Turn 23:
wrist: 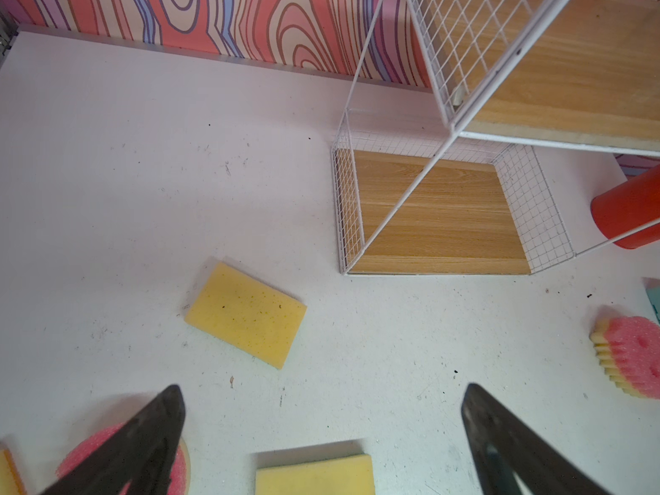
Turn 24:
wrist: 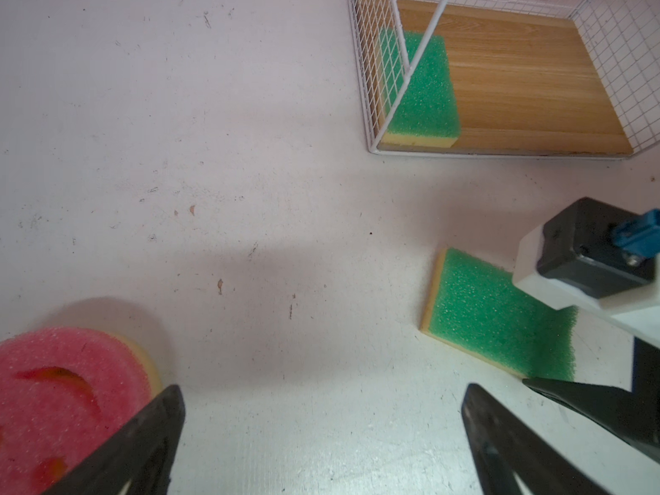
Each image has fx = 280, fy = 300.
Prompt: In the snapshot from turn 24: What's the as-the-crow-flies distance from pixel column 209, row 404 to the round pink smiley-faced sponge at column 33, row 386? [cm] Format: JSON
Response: {"answer_cm": 9.2}

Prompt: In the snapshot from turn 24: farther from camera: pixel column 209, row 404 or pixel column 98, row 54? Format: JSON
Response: {"answer": "pixel column 98, row 54"}

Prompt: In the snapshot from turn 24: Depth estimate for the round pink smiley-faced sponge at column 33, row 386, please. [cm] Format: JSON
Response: {"answer_cm": 14.4}

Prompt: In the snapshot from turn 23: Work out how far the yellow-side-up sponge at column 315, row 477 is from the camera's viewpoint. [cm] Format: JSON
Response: {"answer_cm": 27.1}

